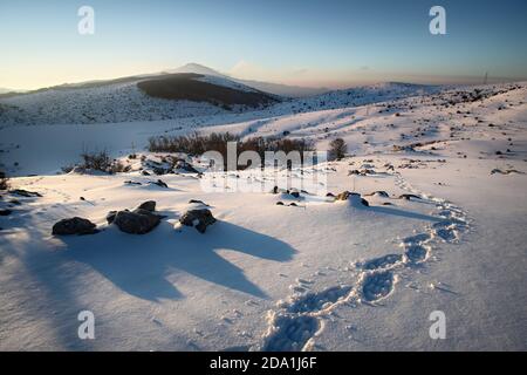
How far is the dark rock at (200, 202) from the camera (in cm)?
579.7
